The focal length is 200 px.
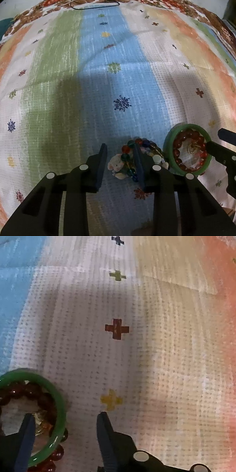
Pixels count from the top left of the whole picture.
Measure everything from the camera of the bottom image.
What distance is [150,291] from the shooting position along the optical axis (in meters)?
0.18

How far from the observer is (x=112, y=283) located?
184 millimetres

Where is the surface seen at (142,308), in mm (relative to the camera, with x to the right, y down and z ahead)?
(22, -40, 177)

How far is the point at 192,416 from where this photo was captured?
15.0cm

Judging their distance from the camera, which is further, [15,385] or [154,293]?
[154,293]

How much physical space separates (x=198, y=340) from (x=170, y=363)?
0.125ft

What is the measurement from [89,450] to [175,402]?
0.243 feet

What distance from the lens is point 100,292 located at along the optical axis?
17.8 centimetres

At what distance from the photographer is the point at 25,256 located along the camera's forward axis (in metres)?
0.19

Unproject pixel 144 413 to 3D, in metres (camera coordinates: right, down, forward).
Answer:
(0.021, 0.043, 0.144)

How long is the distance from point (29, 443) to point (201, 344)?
0.16 m

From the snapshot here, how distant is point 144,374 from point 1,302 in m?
0.14

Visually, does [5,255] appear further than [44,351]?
Yes

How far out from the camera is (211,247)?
24.0 cm

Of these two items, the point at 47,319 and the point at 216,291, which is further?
the point at 216,291

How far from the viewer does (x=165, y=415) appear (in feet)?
0.48

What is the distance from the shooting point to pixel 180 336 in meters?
0.17

